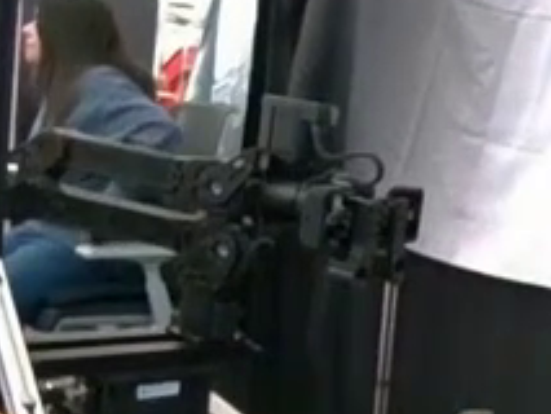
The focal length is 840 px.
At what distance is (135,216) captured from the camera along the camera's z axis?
0.923 meters

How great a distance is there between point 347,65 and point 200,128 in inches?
25.82

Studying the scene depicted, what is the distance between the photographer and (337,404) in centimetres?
284.3

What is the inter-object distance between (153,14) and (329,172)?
284.3cm

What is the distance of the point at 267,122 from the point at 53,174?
221mm

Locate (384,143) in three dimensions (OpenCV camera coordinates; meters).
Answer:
(0.337, -0.196, 2.625)

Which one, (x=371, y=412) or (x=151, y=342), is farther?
(x=371, y=412)

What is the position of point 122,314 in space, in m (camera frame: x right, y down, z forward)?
(-0.421, 0.315, 2.582)

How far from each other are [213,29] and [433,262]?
1182 millimetres

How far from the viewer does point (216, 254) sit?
0.923m

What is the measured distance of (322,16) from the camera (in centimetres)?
259.4

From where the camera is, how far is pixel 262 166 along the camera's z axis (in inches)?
37.36

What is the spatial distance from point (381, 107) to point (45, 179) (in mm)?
1820

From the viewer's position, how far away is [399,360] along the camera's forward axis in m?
2.655

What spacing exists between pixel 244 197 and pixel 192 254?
8.1cm

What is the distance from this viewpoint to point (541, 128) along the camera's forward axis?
7.546ft

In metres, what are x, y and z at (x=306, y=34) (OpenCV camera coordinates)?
(0.106, -0.507, 2.629)

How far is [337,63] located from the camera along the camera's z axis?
263.4cm

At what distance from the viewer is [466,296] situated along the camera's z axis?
247.5cm
